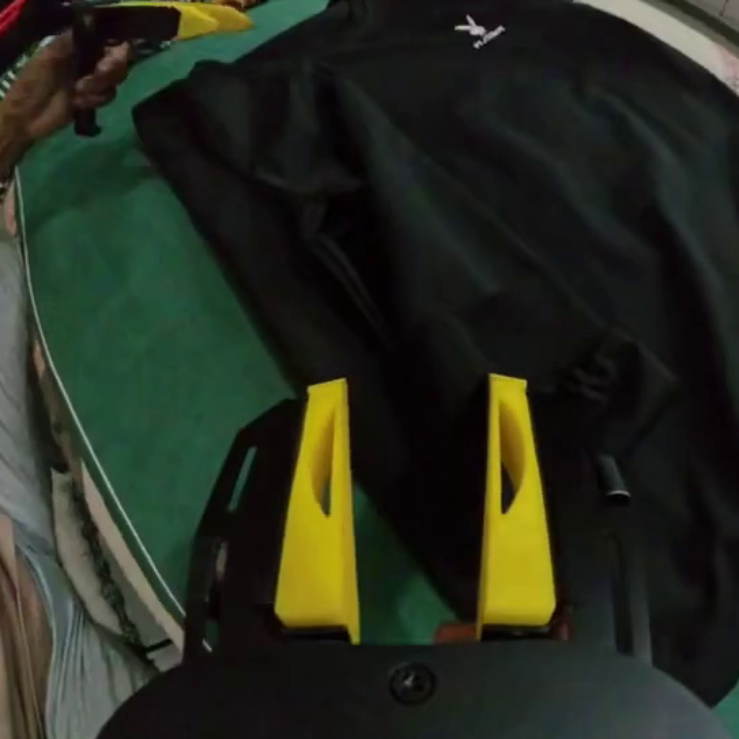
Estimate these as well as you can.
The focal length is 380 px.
If you measured straight from the spot at x=140, y=472 to the spot at x=174, y=599 with a ruler, what would you get in meters? Digits only.
=> 0.085
Say the depth of the spot at x=178, y=291. Measure in meters. Digits only.
=> 0.269
Find the distance between the spot at x=565, y=123 and the camera. Measure in meters. Digits only.
=> 0.270
Depth estimate for the spot at x=542, y=109, please. Measure in meters. Digits only.
=> 0.277
Tell me how far into the scene the spot at x=140, y=472 sits, measured from the camera. Measure in meters. Digits only.
=> 0.231
If you measured straight from the spot at x=500, y=558 to the spot at x=565, y=123 with a ruler, what would you get in meters? Digits only.
=> 0.358
please estimate depth for the spot at x=252, y=195
Measure in meters. Digits only.
=> 0.273
How far apart are the spot at x=178, y=291 and the spot at x=252, y=195 in real space, point to point in meters? Digits only.
=> 0.090
